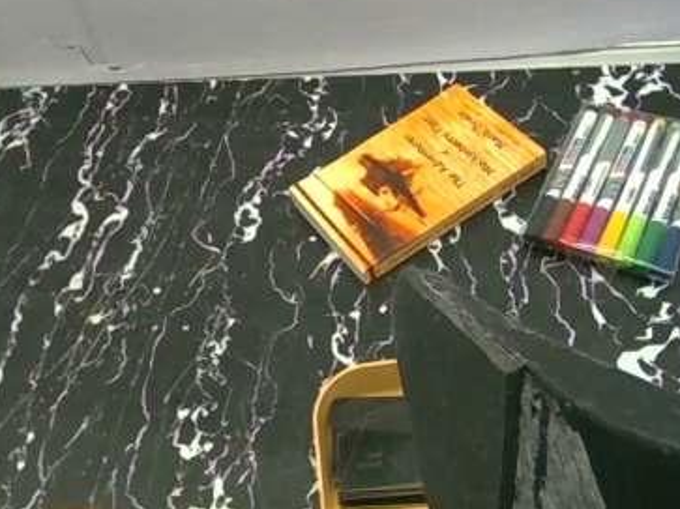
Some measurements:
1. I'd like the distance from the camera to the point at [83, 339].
About 0.654 metres
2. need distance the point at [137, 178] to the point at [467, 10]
About 0.340 metres
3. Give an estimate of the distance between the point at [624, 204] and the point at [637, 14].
About 0.203 metres
